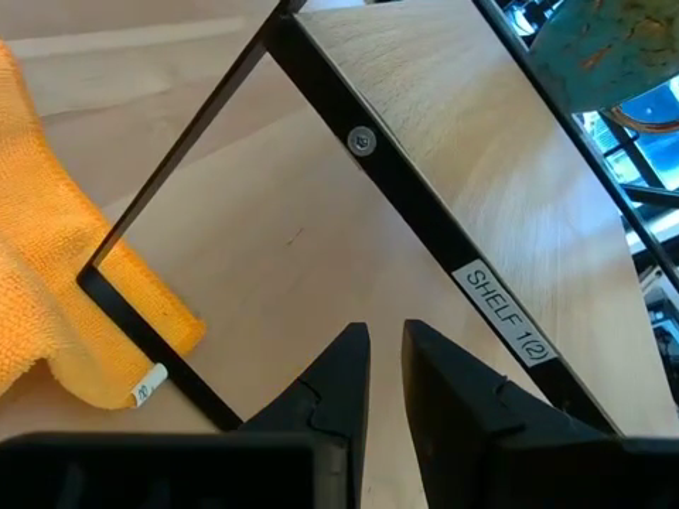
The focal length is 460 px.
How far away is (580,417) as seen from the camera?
13.2 centimetres

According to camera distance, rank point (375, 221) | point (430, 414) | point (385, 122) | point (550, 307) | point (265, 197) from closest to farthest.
point (430, 414) < point (385, 122) < point (550, 307) < point (265, 197) < point (375, 221)

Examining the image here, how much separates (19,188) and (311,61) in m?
0.155

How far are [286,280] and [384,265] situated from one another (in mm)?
114

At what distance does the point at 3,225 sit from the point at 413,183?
16.8 centimetres

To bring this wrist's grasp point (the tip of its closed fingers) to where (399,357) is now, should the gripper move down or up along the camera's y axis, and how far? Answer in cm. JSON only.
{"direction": "down", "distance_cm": 5.5}

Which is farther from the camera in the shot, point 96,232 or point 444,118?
point 96,232

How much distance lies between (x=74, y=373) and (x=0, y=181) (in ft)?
0.323

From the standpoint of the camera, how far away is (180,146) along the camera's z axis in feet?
0.460

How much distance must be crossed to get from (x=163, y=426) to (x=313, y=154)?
24.9 cm

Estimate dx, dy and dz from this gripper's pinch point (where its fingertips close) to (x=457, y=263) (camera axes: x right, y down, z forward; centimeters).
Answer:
(2.4, -1.7, 1.5)

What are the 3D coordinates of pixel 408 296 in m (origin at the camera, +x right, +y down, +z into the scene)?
(0.057, 0.035, 0.380)

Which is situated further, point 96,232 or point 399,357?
point 399,357

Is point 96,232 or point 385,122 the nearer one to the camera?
point 385,122

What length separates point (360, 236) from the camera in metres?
0.372

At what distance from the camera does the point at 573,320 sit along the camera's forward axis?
150 mm

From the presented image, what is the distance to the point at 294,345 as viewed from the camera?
10.57 inches

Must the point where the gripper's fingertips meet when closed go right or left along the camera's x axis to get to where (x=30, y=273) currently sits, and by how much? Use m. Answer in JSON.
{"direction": "left", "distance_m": 0.111}

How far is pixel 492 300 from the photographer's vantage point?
0.414 feet

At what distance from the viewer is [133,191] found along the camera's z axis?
239 mm

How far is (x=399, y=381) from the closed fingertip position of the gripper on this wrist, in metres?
0.224

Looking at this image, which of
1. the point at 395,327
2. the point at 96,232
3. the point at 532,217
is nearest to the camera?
the point at 532,217

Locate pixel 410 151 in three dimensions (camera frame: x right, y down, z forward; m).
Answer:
(0.019, -0.027, 0.120)

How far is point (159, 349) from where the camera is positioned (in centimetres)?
20.4

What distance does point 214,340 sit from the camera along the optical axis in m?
0.231

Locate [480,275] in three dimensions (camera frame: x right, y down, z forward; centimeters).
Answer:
(3.8, 0.6, 12.4)
